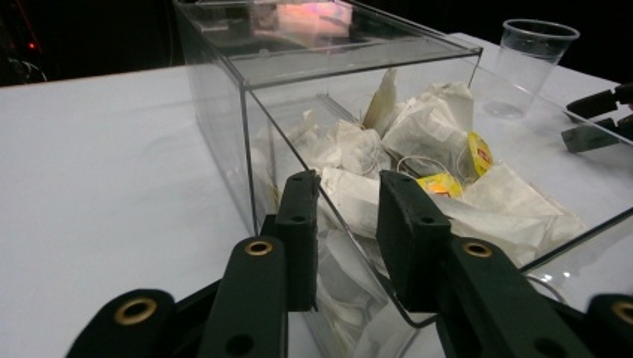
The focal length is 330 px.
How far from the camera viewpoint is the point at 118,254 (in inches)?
7.99

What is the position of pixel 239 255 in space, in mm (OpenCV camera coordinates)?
(-15, 15, 64)

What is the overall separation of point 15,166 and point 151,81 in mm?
187

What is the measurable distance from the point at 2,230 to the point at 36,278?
56 millimetres

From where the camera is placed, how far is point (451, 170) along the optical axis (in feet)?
0.619

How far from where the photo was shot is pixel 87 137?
0.985 ft

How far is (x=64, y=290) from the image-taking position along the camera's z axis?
0.598 feet

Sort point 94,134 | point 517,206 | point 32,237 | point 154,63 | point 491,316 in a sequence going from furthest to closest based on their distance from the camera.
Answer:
point 154,63, point 94,134, point 32,237, point 517,206, point 491,316

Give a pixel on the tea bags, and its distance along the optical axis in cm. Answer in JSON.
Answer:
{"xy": [417, 134], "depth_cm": 18.6}

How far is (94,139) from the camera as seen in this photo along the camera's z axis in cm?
29.9

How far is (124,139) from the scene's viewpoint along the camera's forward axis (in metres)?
0.302

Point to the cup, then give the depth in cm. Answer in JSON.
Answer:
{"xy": [532, 63], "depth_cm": 33.0}

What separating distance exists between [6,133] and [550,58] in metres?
0.531

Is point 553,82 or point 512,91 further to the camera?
point 553,82

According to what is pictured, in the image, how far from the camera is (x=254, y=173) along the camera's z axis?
17.0 cm

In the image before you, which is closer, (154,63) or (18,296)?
(18,296)

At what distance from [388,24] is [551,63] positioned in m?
0.195

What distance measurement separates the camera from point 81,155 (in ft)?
0.913

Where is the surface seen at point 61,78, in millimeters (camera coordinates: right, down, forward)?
(-1242, -493, 1566)
